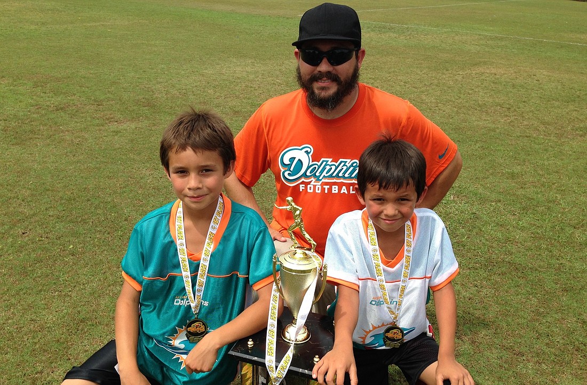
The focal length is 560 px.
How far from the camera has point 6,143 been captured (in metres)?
6.29

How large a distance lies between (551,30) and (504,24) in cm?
166

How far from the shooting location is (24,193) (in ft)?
16.8

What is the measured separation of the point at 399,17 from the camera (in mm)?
19938

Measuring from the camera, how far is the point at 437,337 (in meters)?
3.54

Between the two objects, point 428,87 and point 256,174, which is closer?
point 256,174

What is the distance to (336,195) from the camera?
3047mm

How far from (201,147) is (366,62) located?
996 centimetres

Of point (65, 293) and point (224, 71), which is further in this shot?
point (224, 71)

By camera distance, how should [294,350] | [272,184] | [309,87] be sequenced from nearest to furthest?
1. [294,350]
2. [309,87]
3. [272,184]

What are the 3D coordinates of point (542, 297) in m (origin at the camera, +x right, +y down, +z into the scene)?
(1.74, 0.74, 3.92)

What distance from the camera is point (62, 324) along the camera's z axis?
3.46 m

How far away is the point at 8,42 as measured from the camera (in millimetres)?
11805

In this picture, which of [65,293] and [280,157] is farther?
[65,293]

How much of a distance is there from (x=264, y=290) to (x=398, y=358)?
73 cm

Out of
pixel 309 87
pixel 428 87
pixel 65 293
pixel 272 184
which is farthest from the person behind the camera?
pixel 428 87

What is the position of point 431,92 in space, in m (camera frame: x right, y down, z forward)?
(2.32, -1.68, 9.43)

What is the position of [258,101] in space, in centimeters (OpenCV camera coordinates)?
(-54, -138, 848)

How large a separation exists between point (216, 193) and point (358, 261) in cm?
70

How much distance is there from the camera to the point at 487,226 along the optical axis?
193 inches

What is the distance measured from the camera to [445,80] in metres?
10.3

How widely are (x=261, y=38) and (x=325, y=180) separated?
12.0 meters

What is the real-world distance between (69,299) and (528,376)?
2.88m
